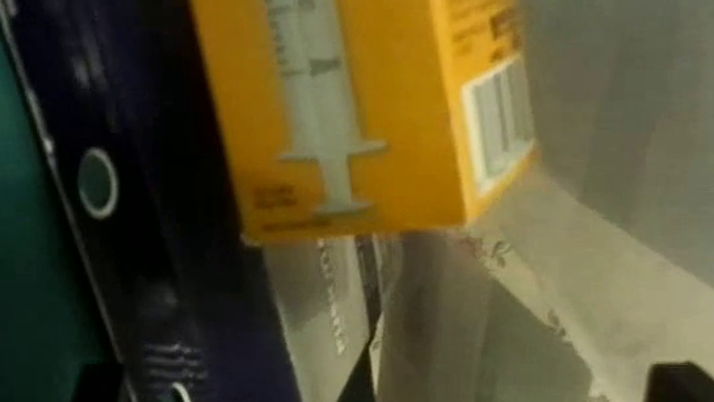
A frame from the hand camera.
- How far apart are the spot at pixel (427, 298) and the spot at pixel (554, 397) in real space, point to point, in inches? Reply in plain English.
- I'd say 2.4 inches.
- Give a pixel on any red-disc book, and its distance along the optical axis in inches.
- I'd need a view that shows the red-disc book, and this one doesn't.
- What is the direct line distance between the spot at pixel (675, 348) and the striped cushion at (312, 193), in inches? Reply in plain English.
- This photo doesn't show any striped cushion.
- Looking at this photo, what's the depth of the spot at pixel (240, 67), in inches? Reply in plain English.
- Roughly 6.4 inches.
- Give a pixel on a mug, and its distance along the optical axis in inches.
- I can't find the mug in this picture.
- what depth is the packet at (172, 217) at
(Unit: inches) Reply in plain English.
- Close to 7.1 inches.
